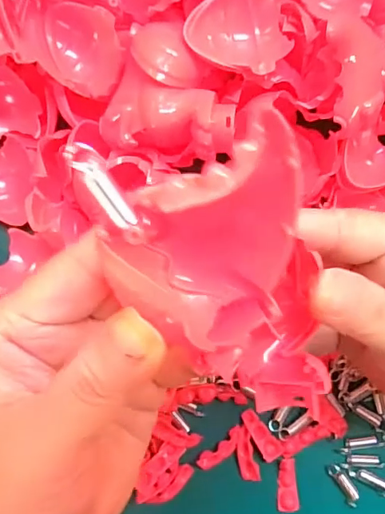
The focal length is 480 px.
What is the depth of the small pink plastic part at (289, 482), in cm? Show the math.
Endpoints: (283, 458), (289, 513)
Real size ≈ 3.1 cm
Apparent size = √((289 - 283)² + (513 - 458)²) = 55 px
Distance = focal length × real size / apparent size = 480 × 3.1 / 55 = 27.1 cm
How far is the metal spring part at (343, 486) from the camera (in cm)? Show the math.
Endpoints: (330, 465), (356, 505)
Real size ≈ 2.7 cm
Apparent size = √((356 - 330)² + (505 - 465)²) = 48 px
Distance = focal length × real size / apparent size = 480 × 2.7 / 48 = 27.0 cm
